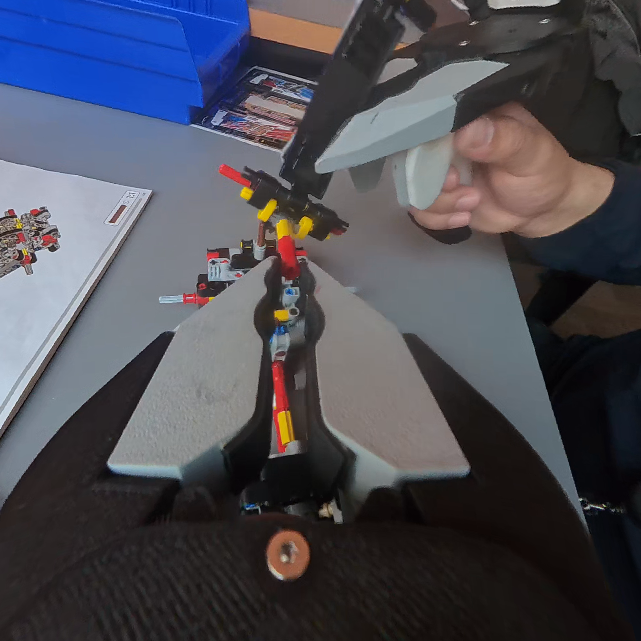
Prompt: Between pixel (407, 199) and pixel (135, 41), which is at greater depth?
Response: pixel (135, 41)

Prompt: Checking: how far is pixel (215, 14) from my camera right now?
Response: 44.8 centimeters

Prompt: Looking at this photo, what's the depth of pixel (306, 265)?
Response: 12.6 centimeters

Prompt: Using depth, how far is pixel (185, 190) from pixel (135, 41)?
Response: 14.7 centimeters

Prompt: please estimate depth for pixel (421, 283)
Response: 31.0 centimeters

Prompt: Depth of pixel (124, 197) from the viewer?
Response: 29.4 centimeters

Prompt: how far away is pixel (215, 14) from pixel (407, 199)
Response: 46.5 centimeters

